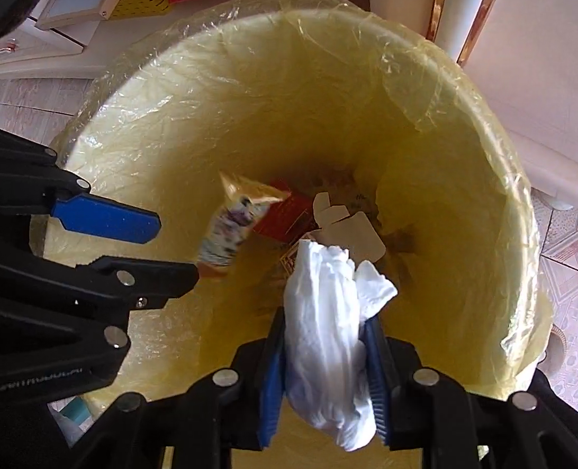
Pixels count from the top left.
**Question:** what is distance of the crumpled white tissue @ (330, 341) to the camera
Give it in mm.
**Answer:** 88 mm

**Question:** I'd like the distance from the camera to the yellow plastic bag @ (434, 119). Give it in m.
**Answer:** 0.101 m

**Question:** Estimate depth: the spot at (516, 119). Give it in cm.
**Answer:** 20.8 cm

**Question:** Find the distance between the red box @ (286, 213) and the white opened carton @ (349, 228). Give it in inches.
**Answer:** 2.6 in

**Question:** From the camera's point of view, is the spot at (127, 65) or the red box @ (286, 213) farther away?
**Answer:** the red box @ (286, 213)

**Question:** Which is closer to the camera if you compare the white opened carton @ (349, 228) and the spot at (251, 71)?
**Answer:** the spot at (251, 71)

